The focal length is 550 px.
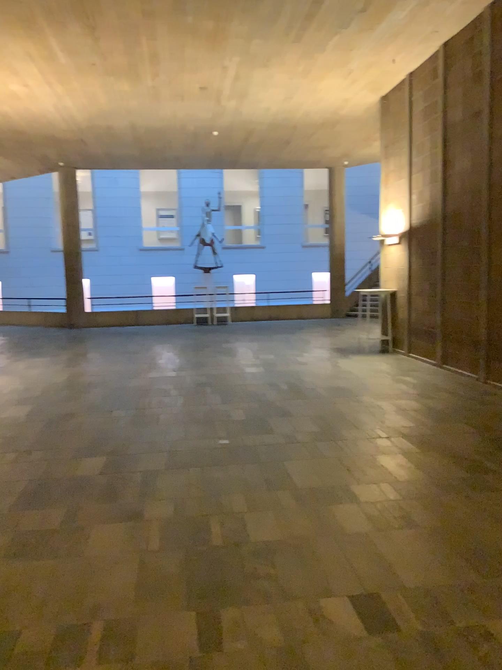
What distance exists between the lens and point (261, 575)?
2824mm

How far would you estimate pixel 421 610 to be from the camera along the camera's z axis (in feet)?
8.28

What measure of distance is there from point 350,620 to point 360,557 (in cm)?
54

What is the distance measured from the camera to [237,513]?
357 centimetres

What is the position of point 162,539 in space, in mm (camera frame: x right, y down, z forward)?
(-510, 1229, 3225)

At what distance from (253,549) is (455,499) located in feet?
4.87

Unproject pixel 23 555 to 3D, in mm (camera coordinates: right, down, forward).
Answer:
(-1260, 1264, 3088)

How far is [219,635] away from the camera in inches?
93.6

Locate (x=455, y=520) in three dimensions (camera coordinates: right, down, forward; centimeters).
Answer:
(126, 118, 339)

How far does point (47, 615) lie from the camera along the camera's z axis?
8.36ft

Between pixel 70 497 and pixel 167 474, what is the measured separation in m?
0.74

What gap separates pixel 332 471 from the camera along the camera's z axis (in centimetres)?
427

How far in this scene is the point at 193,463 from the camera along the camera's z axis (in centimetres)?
448

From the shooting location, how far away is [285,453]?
4.70 meters

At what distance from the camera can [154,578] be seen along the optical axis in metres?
2.82
